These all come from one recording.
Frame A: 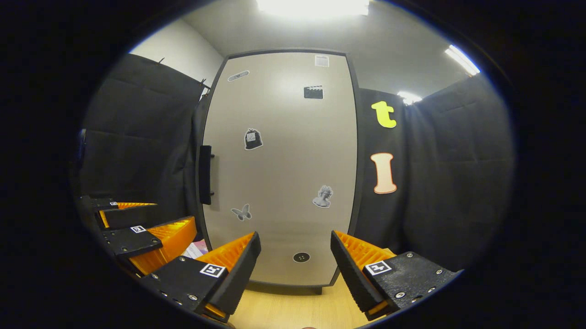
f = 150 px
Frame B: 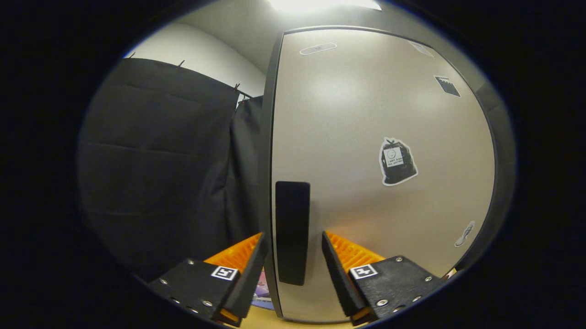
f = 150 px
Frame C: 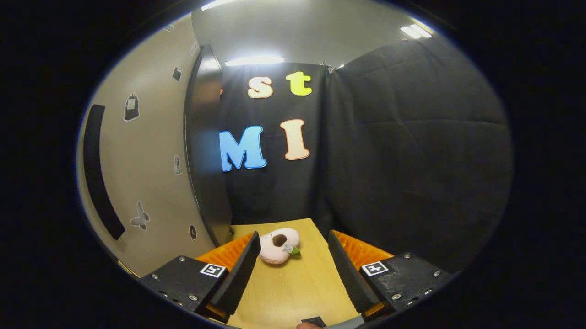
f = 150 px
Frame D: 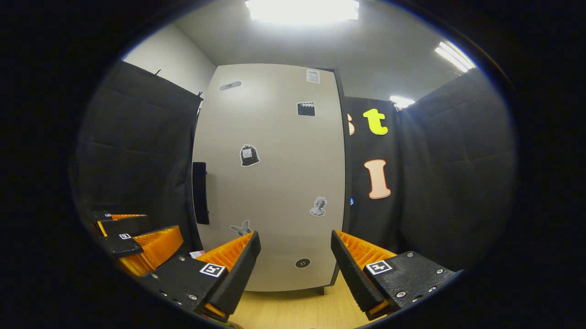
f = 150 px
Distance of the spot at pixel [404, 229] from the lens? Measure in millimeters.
approximately 707 mm
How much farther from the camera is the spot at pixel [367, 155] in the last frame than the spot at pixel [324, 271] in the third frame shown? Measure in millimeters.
549 mm
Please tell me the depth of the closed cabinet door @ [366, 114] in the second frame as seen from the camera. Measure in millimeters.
approximately 136 mm
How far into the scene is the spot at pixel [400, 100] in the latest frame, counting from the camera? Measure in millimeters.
approximately 952 mm
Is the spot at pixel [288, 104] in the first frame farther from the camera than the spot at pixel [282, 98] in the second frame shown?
yes
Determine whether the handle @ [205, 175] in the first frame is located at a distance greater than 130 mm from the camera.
yes
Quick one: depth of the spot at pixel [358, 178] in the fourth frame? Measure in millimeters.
approximately 900 mm
